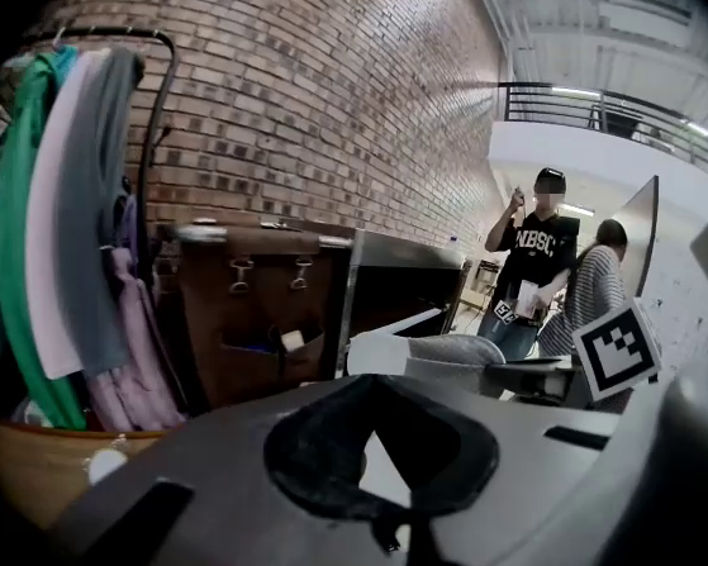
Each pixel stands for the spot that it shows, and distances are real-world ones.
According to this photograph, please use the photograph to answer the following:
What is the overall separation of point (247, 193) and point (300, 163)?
25.5 cm

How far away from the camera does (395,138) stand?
3.254 feet

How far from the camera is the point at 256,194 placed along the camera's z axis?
26.62 inches

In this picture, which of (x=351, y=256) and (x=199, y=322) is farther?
(x=351, y=256)

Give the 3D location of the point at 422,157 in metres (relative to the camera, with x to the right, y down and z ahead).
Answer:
(0.481, -0.921, 1.195)

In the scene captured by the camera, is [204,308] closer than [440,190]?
Yes

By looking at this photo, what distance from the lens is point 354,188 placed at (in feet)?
3.109

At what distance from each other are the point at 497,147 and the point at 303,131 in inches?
110.55

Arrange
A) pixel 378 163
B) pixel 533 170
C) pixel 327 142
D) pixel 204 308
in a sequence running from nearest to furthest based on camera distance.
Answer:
pixel 204 308 < pixel 327 142 < pixel 378 163 < pixel 533 170

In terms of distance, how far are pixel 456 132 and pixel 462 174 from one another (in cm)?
45.0

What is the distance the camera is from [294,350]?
1.108 feet

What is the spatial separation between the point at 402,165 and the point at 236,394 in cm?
137.5

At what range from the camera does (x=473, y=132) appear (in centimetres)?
155.6

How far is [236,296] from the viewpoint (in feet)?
0.974

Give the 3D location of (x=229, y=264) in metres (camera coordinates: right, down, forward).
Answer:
(-0.189, -0.029, 0.267)

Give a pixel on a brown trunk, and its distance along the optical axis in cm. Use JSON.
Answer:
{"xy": [262, 314], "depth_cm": 33.8}

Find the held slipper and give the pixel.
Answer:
(461, 352)

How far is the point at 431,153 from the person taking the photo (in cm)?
124.4

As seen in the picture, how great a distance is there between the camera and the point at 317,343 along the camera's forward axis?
1.243ft
